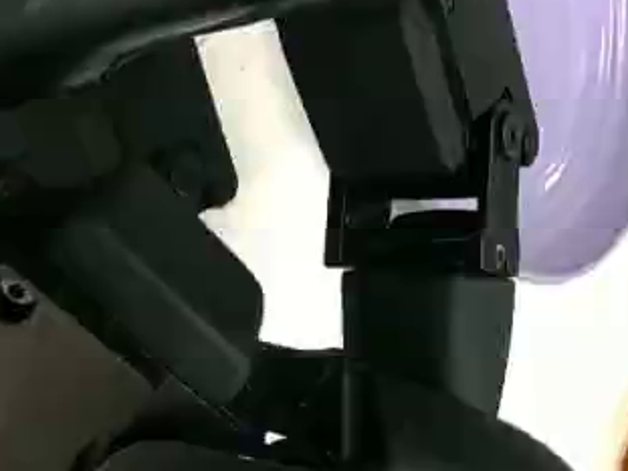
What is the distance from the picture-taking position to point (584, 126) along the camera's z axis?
0.976 feet

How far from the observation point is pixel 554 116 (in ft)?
0.941

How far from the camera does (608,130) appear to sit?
29.9 cm

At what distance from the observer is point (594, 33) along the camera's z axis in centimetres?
30.1

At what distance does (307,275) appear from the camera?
0.717 ft
